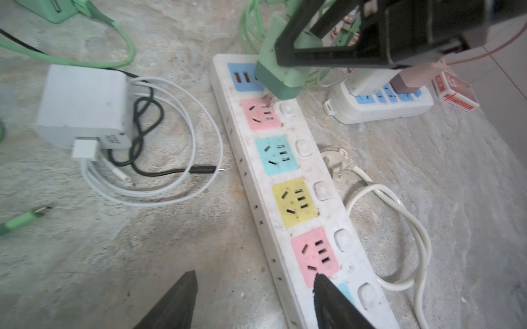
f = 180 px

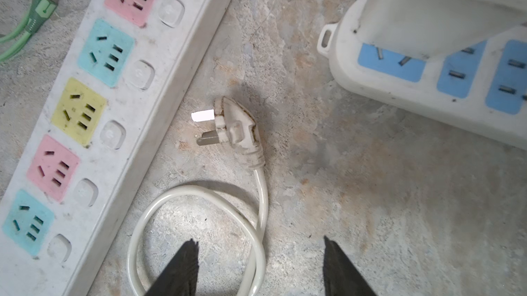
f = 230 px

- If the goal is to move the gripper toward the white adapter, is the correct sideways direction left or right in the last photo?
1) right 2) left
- 1)
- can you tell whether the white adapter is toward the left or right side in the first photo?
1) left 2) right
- 1)
